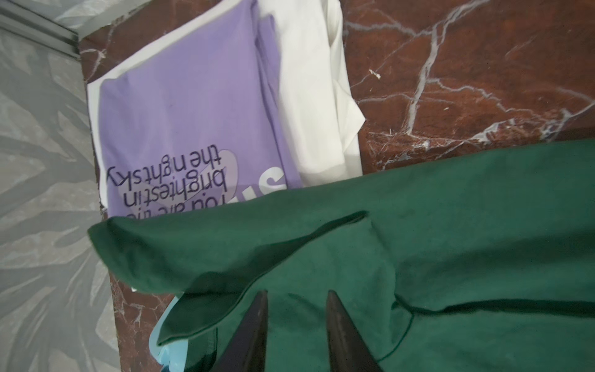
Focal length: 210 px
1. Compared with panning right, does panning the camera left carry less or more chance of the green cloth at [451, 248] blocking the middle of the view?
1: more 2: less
2
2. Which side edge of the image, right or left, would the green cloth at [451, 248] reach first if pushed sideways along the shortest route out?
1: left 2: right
2
